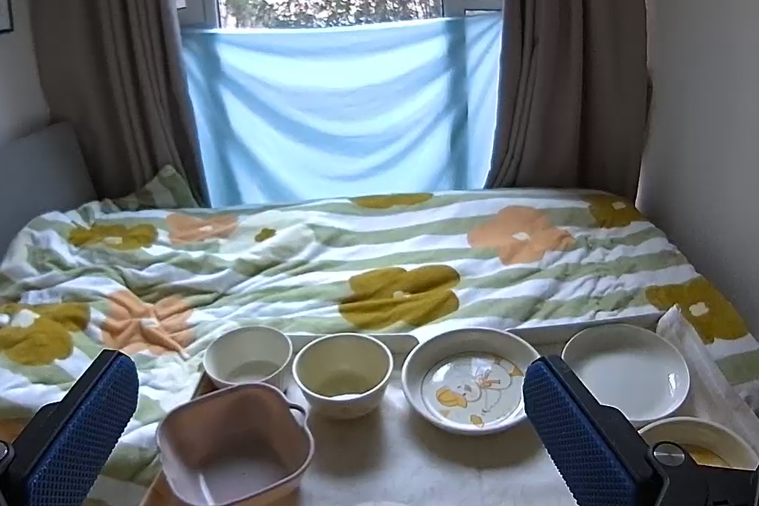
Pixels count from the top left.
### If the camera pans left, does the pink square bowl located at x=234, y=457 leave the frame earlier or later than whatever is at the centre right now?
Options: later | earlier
later

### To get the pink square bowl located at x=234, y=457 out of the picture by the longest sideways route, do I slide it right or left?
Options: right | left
right

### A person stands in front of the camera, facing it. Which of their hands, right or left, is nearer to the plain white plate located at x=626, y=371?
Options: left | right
left

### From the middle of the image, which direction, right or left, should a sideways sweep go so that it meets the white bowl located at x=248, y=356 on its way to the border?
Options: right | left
left

